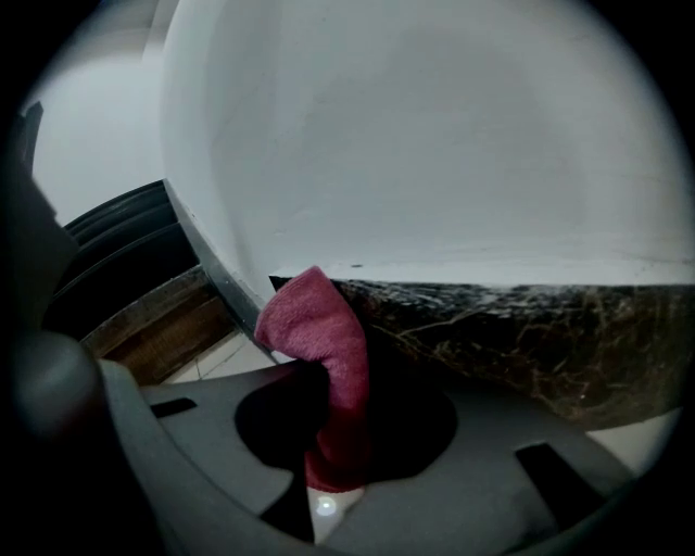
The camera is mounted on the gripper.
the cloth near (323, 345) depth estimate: 84 mm.
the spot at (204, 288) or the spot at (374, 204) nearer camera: The spot at (374, 204).
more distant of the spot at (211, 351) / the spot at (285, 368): The spot at (211, 351).
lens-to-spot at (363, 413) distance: 78 mm.
